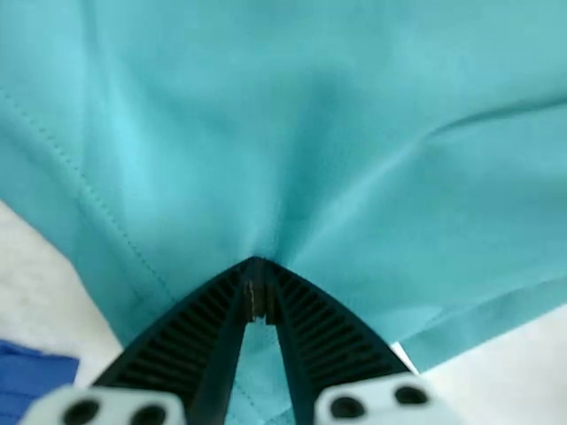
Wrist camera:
Prompt: How far does the camera sit from the spot at pixel <246, 212>?
Response: 11.8 cm

Prompt: Could you figure out which of the spot at pixel <133, 28> and the spot at pixel <49, 305> is farther away?
Response: the spot at pixel <49, 305>

Prompt: What depth would a depth sensor at the camera report for the teal shirt at <265, 116>?
Response: 11.1 cm

Prompt: Find the real distance, not the image one, between the teal shirt at <265, 116> and the spot at pixel <133, 28>.
Response: 3.9 cm

